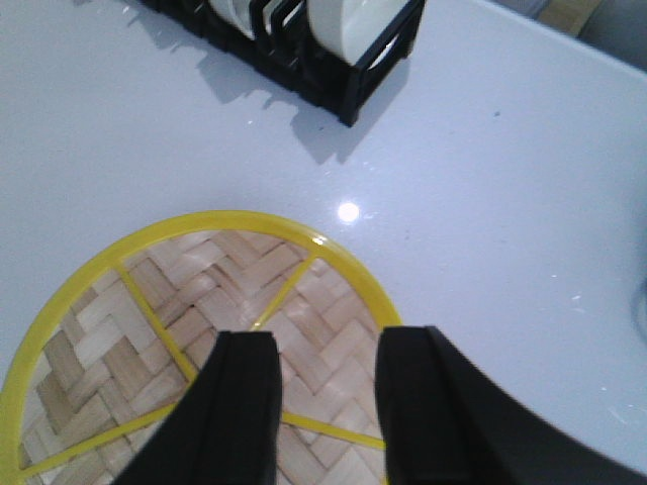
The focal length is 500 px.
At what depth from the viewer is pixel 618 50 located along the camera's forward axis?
1.840ft

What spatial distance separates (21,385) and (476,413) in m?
0.25

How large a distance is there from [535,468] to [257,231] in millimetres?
228

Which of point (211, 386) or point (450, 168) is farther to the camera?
point (450, 168)

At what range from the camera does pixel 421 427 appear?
3.25 inches

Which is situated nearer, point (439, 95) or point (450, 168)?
point (450, 168)

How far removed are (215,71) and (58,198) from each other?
0.637ft

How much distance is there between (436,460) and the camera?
7.6 cm

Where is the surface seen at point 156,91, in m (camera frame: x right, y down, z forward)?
(-0.162, -0.138, 0.495)

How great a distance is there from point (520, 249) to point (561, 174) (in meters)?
0.09

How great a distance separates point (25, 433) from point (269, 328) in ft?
0.41

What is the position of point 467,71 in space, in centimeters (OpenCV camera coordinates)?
(15.3, -16.6, 52.0)

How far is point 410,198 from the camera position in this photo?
1.510 feet

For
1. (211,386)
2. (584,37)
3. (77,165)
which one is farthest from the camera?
(584,37)

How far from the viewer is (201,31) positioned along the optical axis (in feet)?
1.70

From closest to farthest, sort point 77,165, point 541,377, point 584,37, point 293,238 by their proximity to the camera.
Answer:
point 293,238
point 541,377
point 77,165
point 584,37

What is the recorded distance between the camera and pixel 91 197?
44.8 cm

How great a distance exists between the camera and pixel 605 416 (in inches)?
15.46

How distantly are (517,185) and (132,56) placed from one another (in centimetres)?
40.1

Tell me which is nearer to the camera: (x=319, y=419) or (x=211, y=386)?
(x=211, y=386)

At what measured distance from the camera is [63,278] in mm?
418

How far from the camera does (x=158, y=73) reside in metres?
0.50

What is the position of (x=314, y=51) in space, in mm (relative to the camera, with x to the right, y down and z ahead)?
(-5, -170, 473)
